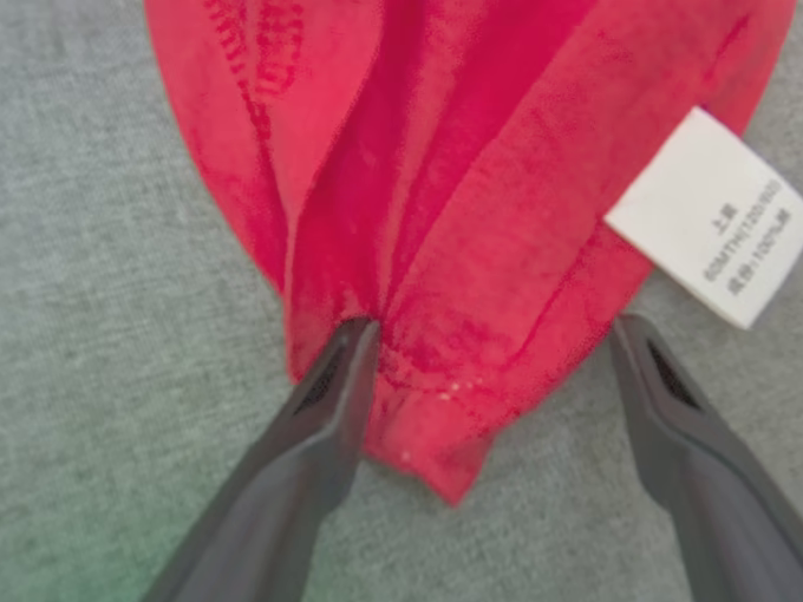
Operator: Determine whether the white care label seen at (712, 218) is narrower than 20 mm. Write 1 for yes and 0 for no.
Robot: 0
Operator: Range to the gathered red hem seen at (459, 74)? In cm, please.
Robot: 10.9
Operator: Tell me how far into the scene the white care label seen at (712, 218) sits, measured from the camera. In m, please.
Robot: 0.112
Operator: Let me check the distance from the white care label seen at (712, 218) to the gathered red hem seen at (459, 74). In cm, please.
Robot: 5.6
